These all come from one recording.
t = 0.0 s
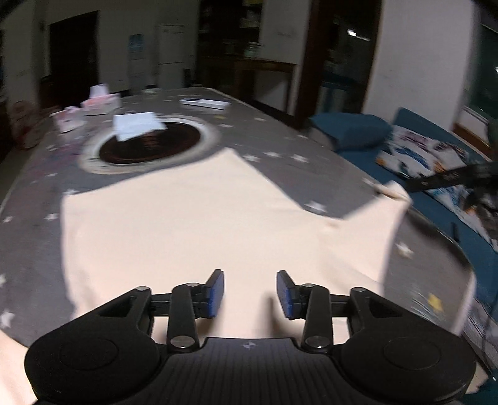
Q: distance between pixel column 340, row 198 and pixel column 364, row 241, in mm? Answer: The distance from pixel column 340, row 198 to pixel column 364, row 241 is 95 mm.
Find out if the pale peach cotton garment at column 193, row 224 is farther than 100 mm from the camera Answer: yes
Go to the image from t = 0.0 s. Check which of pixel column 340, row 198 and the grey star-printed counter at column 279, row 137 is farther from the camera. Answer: Of pixel column 340, row 198 and the grey star-printed counter at column 279, row 137, the camera is farther from the grey star-printed counter at column 279, row 137.
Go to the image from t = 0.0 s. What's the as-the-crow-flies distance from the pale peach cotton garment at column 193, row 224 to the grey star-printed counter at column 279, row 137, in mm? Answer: The vector from the pale peach cotton garment at column 193, row 224 to the grey star-printed counter at column 279, row 137 has a length of 341 mm.
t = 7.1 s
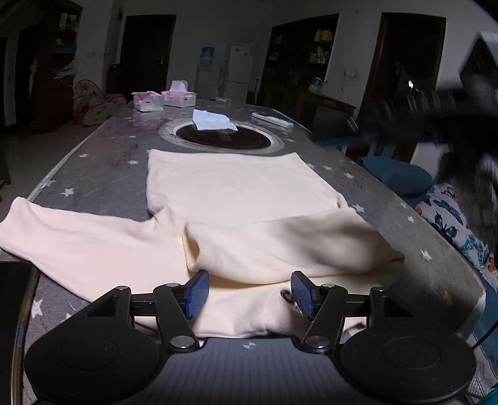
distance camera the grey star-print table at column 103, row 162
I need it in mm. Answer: The grey star-print table at column 103, row 162 appears at a camera distance of 336 mm.
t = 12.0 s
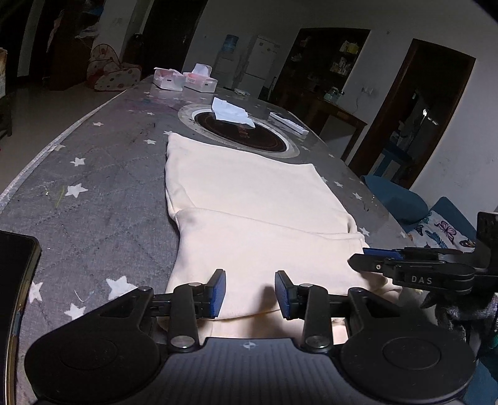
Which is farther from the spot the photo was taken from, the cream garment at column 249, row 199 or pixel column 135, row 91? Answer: Depth comparison of the cream garment at column 249, row 199 and pixel column 135, row 91: the farther is pixel column 135, row 91.
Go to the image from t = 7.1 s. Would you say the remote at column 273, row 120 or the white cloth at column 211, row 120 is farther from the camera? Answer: Of the remote at column 273, row 120 and the white cloth at column 211, row 120, the more distant from the viewpoint is the remote.
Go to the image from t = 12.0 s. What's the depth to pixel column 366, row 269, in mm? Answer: As far as I can tell, pixel column 366, row 269 is 231 mm from the camera.
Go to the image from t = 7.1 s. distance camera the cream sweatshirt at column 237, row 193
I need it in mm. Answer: Relative to the camera, the cream sweatshirt at column 237, row 193 sits at a depth of 305 mm.
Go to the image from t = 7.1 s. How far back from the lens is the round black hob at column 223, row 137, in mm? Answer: From where the picture was taken, the round black hob at column 223, row 137 is about 544 mm away.
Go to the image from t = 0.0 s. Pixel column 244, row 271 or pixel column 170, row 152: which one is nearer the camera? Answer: Comparing pixel column 244, row 271 and pixel column 170, row 152, the smaller distance from the camera belongs to pixel column 244, row 271.
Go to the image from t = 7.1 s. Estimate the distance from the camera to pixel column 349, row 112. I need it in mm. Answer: The camera sees pixel column 349, row 112 at a depth of 2330 mm.
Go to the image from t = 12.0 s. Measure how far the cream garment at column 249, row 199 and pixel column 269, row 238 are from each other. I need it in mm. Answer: The distance of the cream garment at column 249, row 199 from pixel column 269, row 238 is about 82 mm.
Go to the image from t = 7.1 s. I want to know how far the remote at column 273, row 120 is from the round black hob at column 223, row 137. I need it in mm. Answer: The actual distance between the remote at column 273, row 120 and the round black hob at column 223, row 137 is close to 304 mm.
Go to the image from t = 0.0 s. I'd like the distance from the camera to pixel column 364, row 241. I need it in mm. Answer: Along the camera's viewing axis, pixel column 364, row 241 is 262 mm out.
